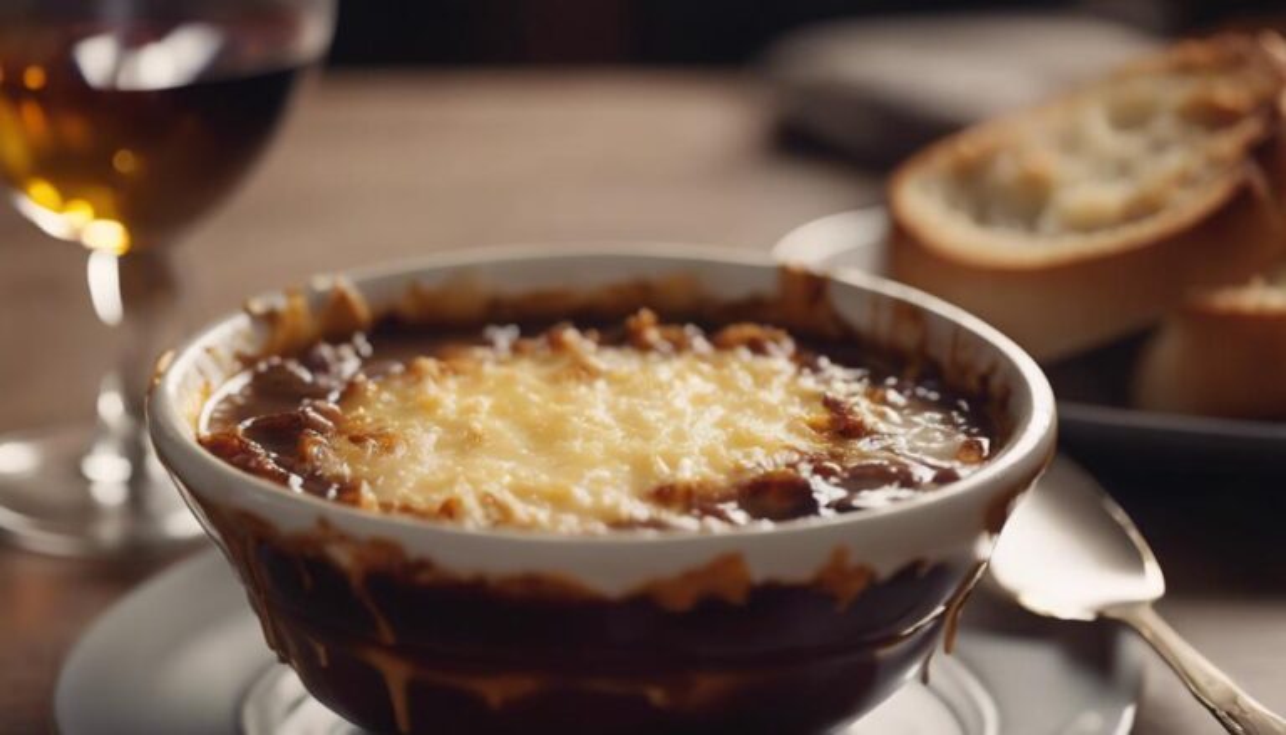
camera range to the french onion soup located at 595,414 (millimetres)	361
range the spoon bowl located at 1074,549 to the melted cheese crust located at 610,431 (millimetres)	87
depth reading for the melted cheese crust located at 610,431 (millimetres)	354
